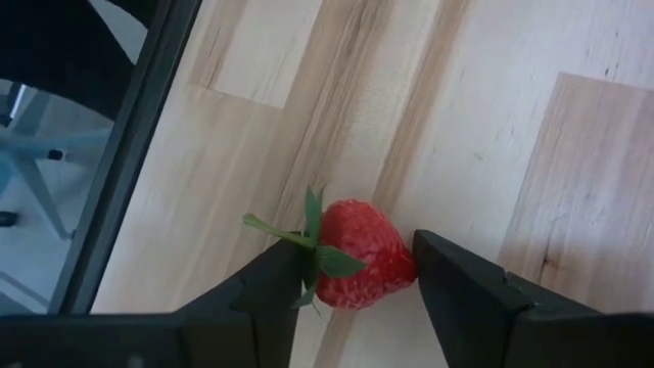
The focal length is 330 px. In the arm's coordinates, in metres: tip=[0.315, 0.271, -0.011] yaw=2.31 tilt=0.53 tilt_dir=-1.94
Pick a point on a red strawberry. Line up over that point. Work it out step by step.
Red strawberry: at (360, 255)
Where the gripper would land: (361, 242)
Gap right in the image ≈ 0.002 m
Gap up in the image ≈ -0.003 m
Image right, in the arm's axes = (cos(yaw), sin(yaw)) = (cos(2.31), sin(2.31)) = (-0.674, 0.739)
Image up, in the arm's axes = (-sin(yaw), cos(yaw)) = (-0.739, -0.674)
Move = gap right × image right + gap up × image up = 0.002 × (-0.674, 0.739) + (-0.003) × (-0.739, -0.674) = (0.001, 0.004) m
Goal = tip + move = (0.315, 0.271) + (0.001, 0.004) = (0.316, 0.275) m
Length of the move = √(0.001² + 0.004²) = 0.004 m
Lined up before the move (within 0.02 m)? 0.004 < 0.02, so yes
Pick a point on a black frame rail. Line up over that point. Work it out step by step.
Black frame rail: at (129, 153)
Where the gripper would land: (361, 242)
Gap right in the image ≈ -0.096 m
Gap up in the image ≈ 0.034 m
Image right, in the arm's axes = (cos(yaw), sin(yaw)) = (cos(2.31), sin(2.31)) = (-0.674, 0.739)
Image up, in the arm's axes = (-sin(yaw), cos(yaw)) = (-0.739, -0.674)
Move = gap right × image right + gap up × image up = -0.096 × (-0.674, 0.739) + 0.034 × (-0.739, -0.674) = (0.040, -0.094) m
Goal = tip + move = (0.315, 0.271) + (0.040, -0.094) = (0.355, 0.177) m
Length of the move = √(0.040² + (-0.094)²) = 0.102 m
Lined up before the move (within 0.02 m)? 0.102 ≥ 0.02, so no
